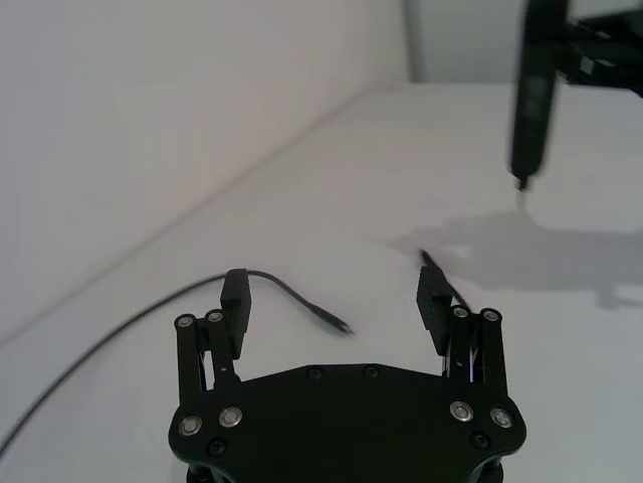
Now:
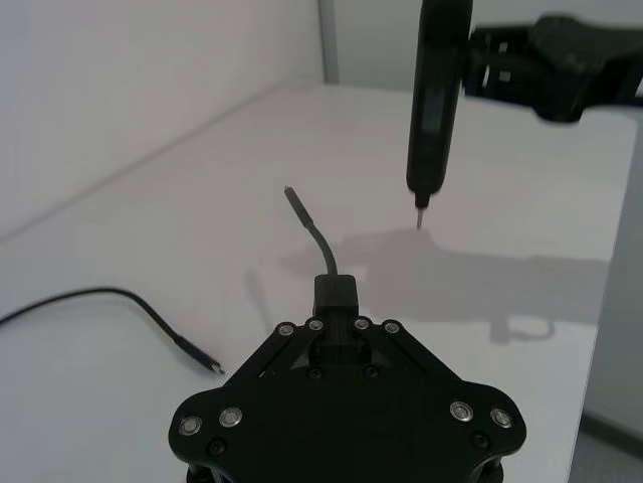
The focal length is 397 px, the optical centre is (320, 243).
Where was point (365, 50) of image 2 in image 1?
[453, 47]
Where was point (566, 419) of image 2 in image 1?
out of view
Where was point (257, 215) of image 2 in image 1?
[364, 207]
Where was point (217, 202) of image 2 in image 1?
[327, 198]
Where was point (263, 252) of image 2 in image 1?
[374, 237]
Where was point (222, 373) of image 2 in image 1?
[351, 332]
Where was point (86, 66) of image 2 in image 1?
[217, 90]
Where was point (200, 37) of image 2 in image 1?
[302, 54]
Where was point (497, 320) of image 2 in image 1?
[603, 289]
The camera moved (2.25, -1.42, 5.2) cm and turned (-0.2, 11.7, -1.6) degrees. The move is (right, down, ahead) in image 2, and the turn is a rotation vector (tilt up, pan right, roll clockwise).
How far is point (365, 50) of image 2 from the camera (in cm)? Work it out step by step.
Same point in image 1: (453, 47)
Lens distortion: small
Corrected for the turn = (453, 47) rotated by (0.2, -11.7, 1.6) degrees = (373, 57)
Disparity in x = 373 - 365 = 8 px, too small to triangulate
Estimated depth ~ 67.0 cm
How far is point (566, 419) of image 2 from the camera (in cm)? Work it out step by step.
Same point in image 1: out of view, so can't triangulate
Estimated depth ~ 20.1 cm
